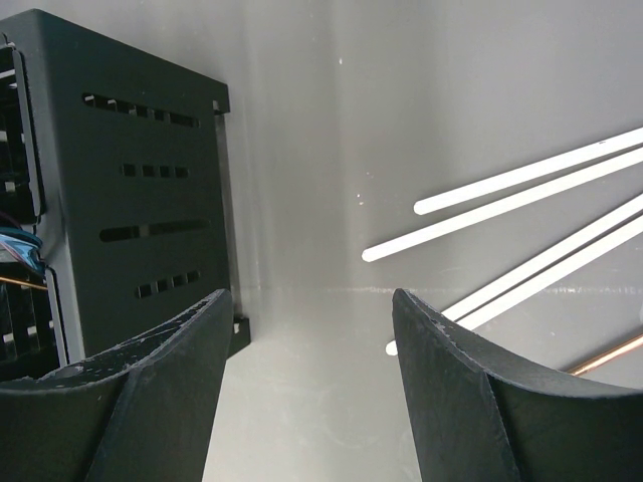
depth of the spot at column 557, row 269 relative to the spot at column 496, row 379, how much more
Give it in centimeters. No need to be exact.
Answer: 14 cm.
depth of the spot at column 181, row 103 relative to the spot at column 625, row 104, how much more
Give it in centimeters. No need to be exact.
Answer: 4 cm.
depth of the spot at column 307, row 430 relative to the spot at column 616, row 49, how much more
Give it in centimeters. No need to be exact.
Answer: 10 cm.
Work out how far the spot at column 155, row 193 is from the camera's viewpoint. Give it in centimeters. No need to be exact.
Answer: 21 cm.
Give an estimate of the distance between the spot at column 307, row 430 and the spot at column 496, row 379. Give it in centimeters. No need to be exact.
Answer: 25 cm.
